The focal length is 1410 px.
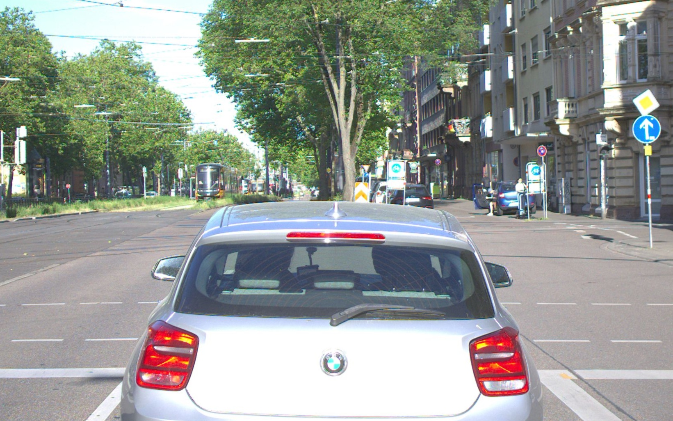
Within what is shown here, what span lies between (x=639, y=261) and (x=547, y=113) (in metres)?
44.5

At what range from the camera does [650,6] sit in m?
49.1

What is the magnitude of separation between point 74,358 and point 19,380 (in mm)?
1214

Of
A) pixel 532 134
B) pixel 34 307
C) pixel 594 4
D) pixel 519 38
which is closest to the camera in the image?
pixel 34 307

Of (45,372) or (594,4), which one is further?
(594,4)

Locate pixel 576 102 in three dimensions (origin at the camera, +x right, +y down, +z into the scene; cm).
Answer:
(991, -443, 5814)

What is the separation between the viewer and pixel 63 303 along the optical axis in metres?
17.2

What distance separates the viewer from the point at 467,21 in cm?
6944

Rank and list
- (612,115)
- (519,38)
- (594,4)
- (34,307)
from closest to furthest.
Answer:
(34,307), (612,115), (594,4), (519,38)

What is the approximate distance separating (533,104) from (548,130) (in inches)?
431

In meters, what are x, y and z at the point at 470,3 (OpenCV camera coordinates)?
(6.61, -10.20, 69.51)

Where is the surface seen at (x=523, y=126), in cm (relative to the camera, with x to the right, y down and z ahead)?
(1001, -447, 7526)

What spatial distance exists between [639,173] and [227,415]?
4678cm

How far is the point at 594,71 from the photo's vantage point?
2255 inches

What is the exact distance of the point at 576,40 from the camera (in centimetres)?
5996

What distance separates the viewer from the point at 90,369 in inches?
444

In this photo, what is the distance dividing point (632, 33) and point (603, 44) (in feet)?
15.4

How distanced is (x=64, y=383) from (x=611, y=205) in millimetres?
45254

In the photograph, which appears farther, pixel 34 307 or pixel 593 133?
pixel 593 133

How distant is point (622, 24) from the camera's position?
49.9 meters

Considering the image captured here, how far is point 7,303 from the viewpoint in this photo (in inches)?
688

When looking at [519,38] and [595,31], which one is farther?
[519,38]

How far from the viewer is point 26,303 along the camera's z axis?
57.1 ft
